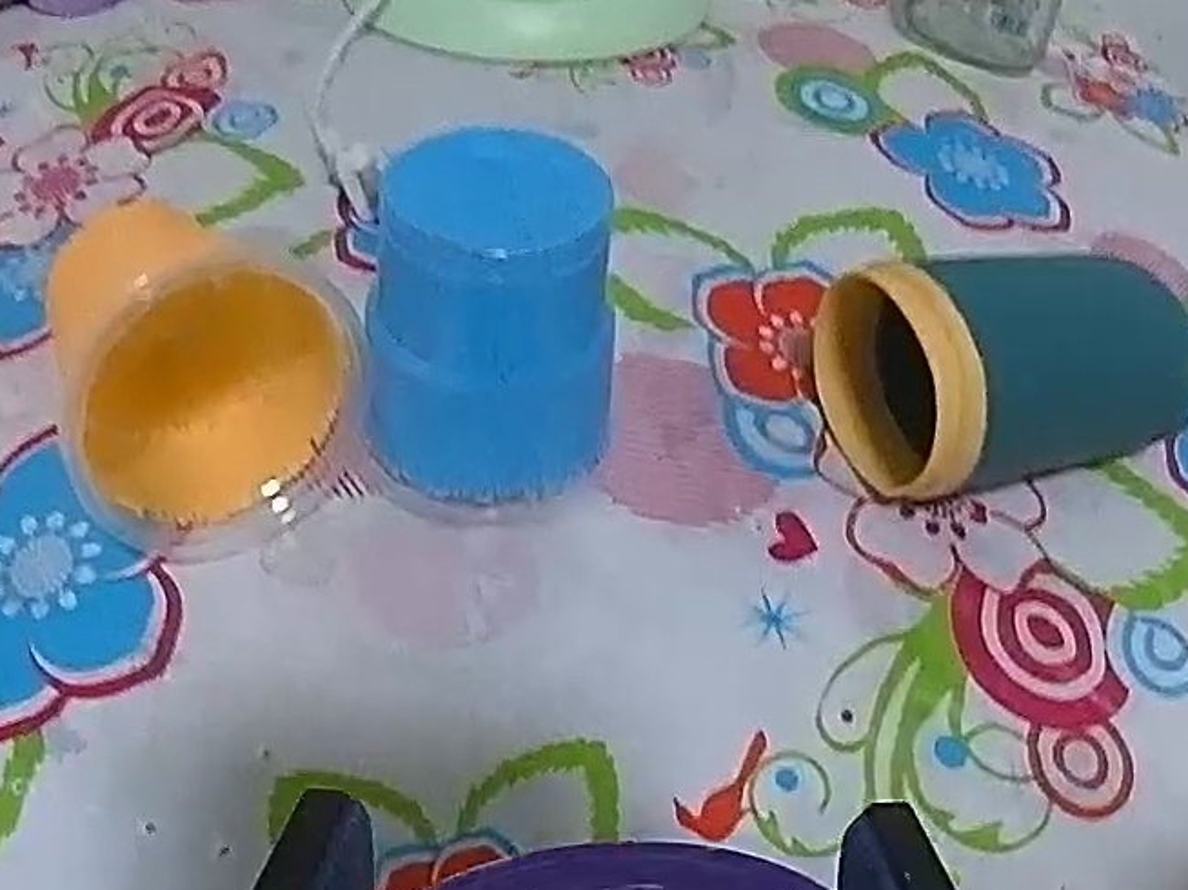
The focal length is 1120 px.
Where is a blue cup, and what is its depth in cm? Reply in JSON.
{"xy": [489, 322], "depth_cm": 24.3}
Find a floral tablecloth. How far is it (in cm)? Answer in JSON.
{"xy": [585, 642], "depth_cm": 26.6}
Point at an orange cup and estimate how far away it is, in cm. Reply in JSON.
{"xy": [195, 385], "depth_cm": 29.2}
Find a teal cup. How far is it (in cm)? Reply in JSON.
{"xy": [1003, 367], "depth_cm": 27.0}
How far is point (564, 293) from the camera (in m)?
0.244
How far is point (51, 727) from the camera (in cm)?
23.5
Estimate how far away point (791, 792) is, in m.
0.246
